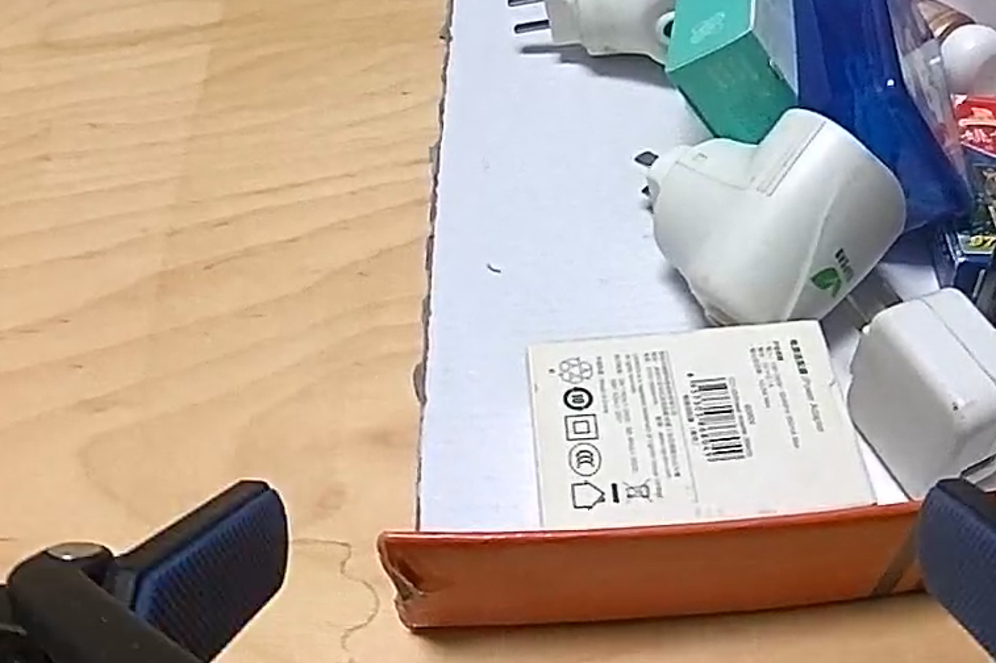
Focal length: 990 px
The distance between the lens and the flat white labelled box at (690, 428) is 9.0 inches.
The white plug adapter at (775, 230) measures 2.7 inches across.
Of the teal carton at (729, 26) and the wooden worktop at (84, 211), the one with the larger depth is the wooden worktop.
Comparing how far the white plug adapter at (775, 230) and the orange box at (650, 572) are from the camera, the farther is the white plug adapter.
